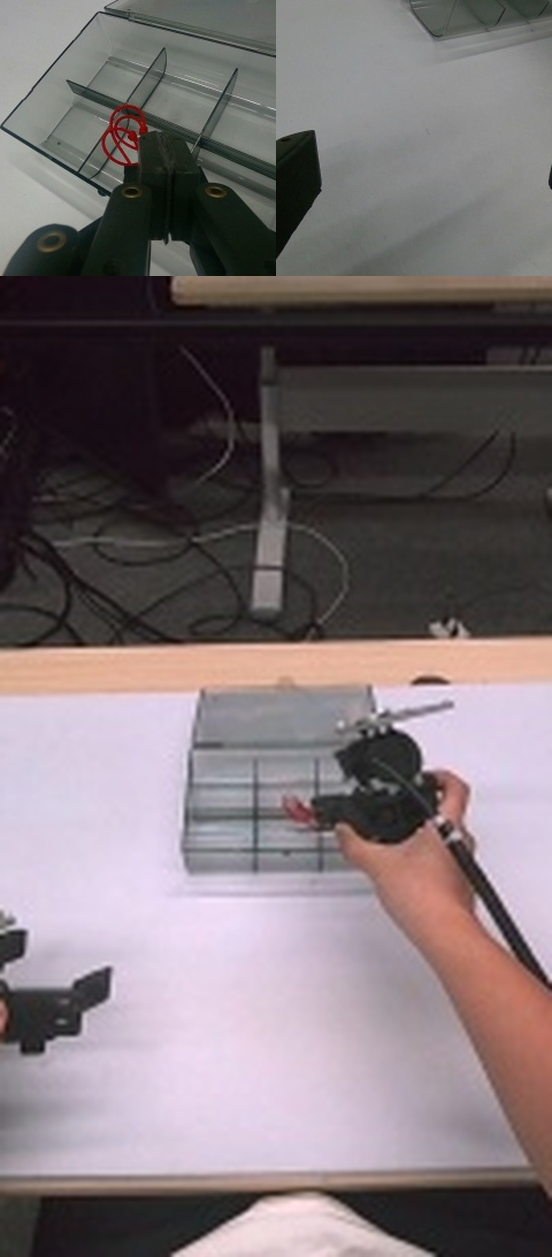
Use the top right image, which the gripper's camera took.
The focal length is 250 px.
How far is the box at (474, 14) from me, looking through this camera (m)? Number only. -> 0.200
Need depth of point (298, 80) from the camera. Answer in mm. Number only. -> 163
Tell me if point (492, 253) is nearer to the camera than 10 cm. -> Nope.
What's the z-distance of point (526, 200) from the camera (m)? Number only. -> 0.148
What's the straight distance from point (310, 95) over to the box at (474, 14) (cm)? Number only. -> 14.2
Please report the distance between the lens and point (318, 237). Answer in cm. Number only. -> 11.7
